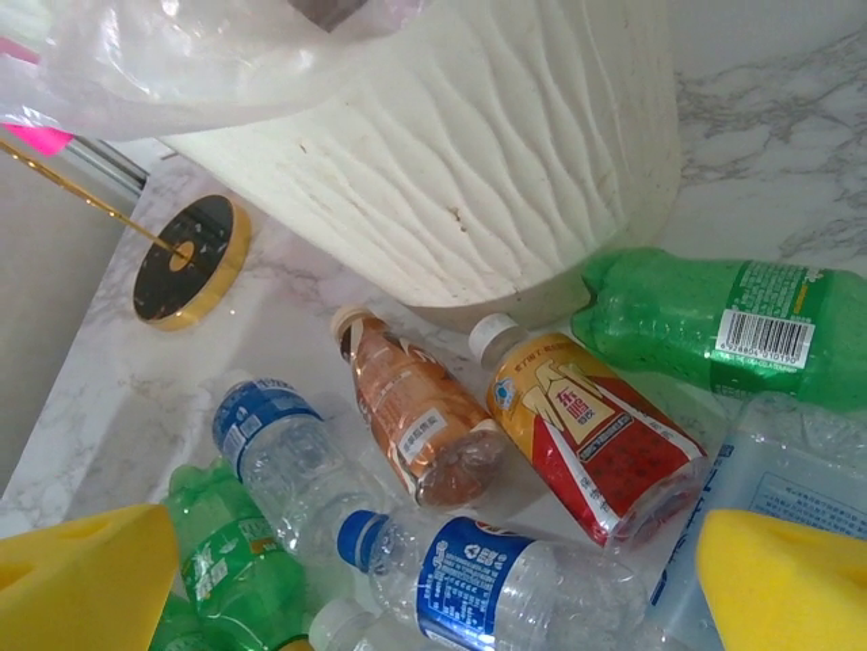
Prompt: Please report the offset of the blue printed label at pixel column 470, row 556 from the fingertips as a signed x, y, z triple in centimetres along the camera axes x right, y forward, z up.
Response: (1.6, 13.7, -6.2)

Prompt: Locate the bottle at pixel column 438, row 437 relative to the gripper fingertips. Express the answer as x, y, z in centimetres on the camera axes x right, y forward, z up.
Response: (0.2, 16.1, -1.5)

